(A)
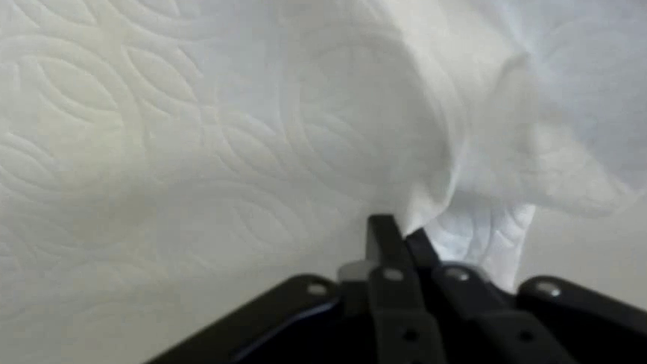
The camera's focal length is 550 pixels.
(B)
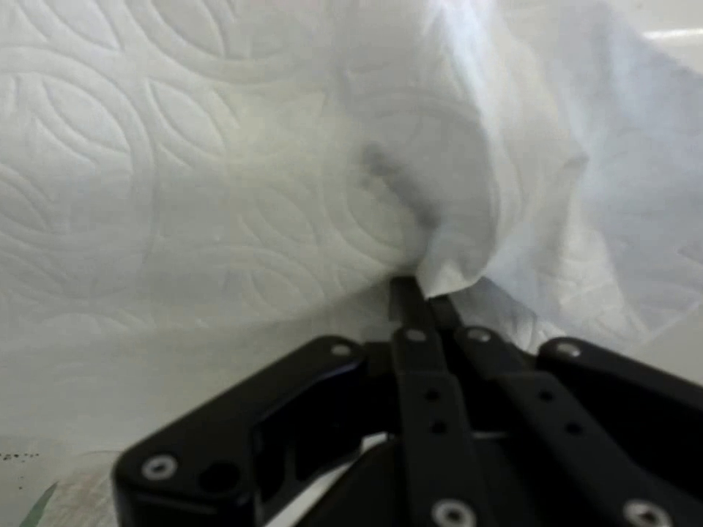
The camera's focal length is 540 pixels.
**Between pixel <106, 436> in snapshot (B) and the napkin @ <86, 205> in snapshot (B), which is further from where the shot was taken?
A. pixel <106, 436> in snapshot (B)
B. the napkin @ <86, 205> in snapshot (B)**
A. pixel <106, 436> in snapshot (B)

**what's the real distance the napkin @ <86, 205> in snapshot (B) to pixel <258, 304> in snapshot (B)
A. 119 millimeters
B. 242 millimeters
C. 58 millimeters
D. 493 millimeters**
C. 58 millimeters

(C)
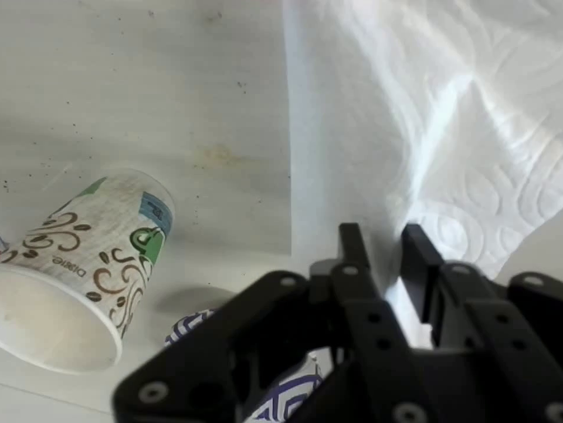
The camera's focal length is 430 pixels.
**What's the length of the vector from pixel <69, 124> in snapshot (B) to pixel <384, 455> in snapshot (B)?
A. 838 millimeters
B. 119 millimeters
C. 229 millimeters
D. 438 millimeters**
B. 119 millimeters

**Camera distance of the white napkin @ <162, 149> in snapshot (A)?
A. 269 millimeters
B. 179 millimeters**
B. 179 millimeters

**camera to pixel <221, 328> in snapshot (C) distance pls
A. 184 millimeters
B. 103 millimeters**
B. 103 millimeters

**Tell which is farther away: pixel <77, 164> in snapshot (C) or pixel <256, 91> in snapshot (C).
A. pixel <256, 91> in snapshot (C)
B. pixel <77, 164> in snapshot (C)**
B. pixel <77, 164> in snapshot (C)

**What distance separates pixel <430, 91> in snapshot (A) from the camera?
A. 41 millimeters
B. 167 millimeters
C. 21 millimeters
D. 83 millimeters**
B. 167 millimeters

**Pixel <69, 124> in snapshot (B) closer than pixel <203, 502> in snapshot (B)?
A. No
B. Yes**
A. No

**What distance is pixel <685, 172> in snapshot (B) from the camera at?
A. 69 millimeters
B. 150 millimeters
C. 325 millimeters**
B. 150 millimeters

